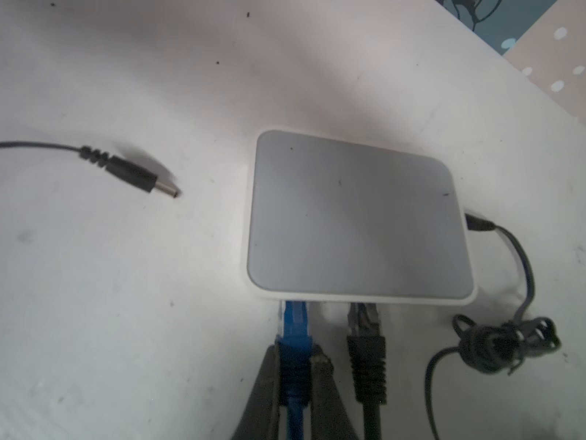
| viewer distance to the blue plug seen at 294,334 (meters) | 0.091 |
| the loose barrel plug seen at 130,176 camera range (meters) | 0.101 |
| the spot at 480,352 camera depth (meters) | 0.104 |
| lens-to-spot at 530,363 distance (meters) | 0.126 |
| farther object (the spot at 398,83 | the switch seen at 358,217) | spot at 398,83 |
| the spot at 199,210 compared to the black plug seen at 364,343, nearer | black plug seen at 364,343 |
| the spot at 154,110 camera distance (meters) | 0.124 |
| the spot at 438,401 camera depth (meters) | 0.111 |
